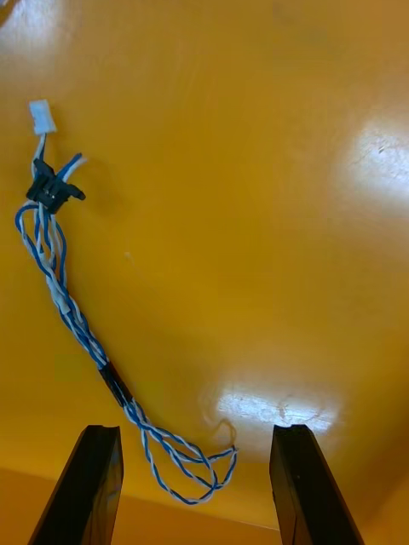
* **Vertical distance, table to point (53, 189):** 1.9 cm.
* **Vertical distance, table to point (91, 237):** 0.0 cm.
